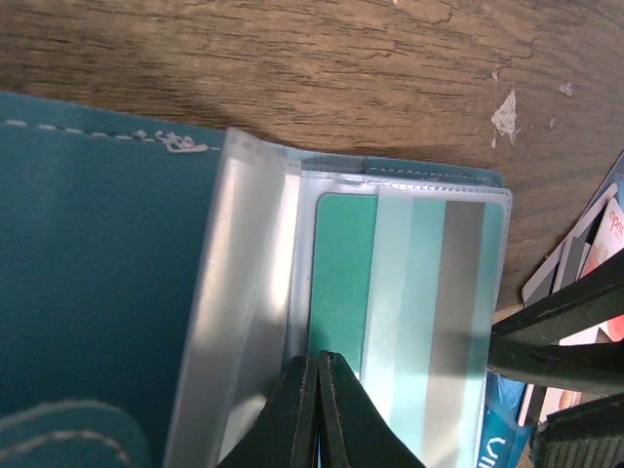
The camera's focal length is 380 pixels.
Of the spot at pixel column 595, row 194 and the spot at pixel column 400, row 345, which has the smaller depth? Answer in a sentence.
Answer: That would be the spot at pixel column 400, row 345.
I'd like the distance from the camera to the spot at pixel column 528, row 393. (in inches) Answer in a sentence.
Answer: Its depth is about 6.4 inches.
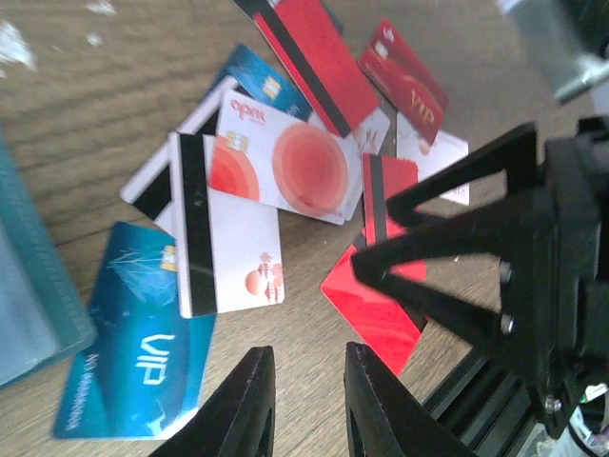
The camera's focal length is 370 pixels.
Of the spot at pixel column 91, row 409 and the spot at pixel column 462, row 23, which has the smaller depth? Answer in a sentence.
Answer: That would be the spot at pixel column 91, row 409.
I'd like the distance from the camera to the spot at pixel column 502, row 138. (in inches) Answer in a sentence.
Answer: Its depth is about 6.8 inches.
